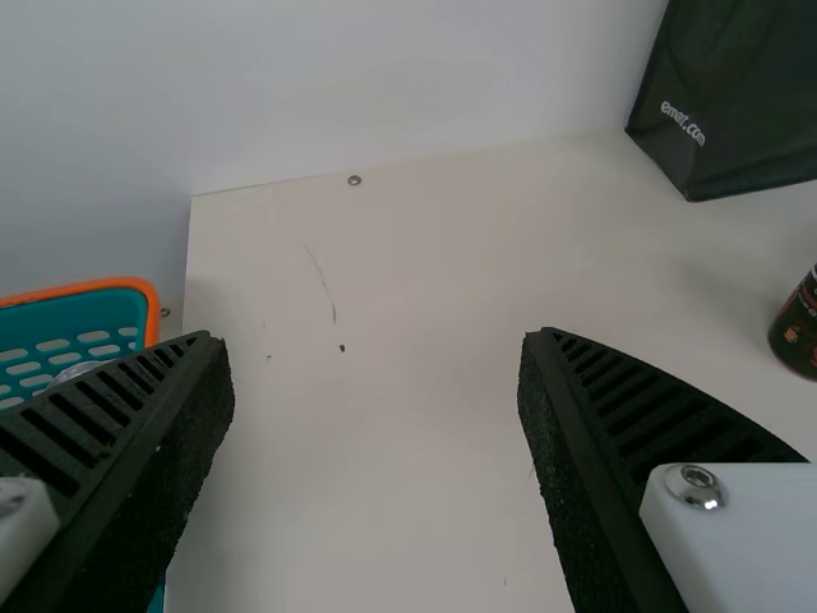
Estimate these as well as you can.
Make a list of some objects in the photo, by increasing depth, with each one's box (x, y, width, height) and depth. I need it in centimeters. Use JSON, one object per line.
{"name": "dark bottle", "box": [768, 264, 49, 117], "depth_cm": 35.6}
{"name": "teal plastic basket", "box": [0, 287, 165, 326], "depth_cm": 41.2}
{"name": "black bag", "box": [626, 0, 191, 201], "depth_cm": 42.5}

